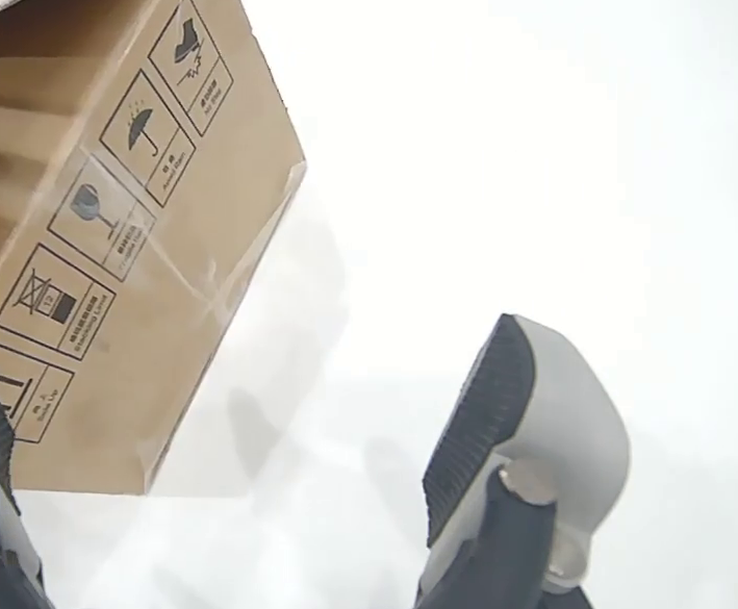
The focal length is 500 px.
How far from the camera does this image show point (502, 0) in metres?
0.343

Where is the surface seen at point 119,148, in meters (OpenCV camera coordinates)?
(-0.099, -0.062, 0.182)

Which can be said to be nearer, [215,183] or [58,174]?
[58,174]

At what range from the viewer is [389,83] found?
0.337 meters

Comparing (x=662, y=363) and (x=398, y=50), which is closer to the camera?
(x=662, y=363)

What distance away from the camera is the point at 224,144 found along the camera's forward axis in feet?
0.797

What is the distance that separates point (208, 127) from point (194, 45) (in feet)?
0.127

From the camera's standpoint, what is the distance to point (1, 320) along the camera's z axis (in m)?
0.156

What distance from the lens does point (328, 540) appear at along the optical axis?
254 mm

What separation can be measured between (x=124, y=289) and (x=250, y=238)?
0.317 feet

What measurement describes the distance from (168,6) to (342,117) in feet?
0.547

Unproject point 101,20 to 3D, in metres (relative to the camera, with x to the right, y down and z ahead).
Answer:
(-0.104, -0.112, 0.174)

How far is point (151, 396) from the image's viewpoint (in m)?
0.251

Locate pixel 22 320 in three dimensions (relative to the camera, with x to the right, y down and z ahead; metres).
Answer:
(-0.129, 0.007, 0.165)

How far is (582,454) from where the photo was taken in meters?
0.085

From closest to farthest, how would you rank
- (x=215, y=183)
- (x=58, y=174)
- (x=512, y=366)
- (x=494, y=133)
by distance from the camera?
(x=512, y=366)
(x=58, y=174)
(x=215, y=183)
(x=494, y=133)

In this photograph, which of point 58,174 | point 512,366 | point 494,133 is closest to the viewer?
point 512,366

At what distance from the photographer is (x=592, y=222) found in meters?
0.286

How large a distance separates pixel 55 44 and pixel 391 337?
0.700 ft

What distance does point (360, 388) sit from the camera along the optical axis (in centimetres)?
27.6

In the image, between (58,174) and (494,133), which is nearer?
(58,174)

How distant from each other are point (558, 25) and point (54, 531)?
1.443 ft

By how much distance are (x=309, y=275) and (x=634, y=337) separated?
16.7cm
